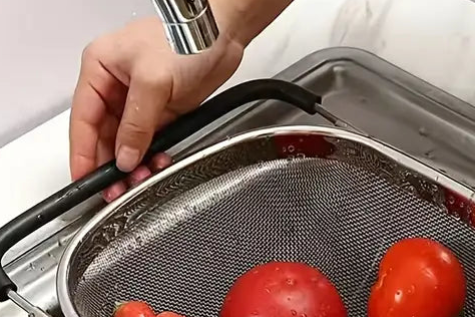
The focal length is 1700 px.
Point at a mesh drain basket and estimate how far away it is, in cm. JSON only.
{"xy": [332, 237], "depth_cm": 116.4}
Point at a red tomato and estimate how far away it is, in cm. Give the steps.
Pixel: (287, 303)
Endpoints: (227, 293), (346, 313)
Size in the image = √((346 − 227)² + (313 − 293)²) = 121 px
Physical size ≈ 7.8 cm
Depth = focal length × physical size ÷ size in the image = 1700 × 7.8 ÷ 121 = 109.6 cm
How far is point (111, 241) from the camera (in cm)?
111.1
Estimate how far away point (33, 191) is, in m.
1.193
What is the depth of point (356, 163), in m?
1.148
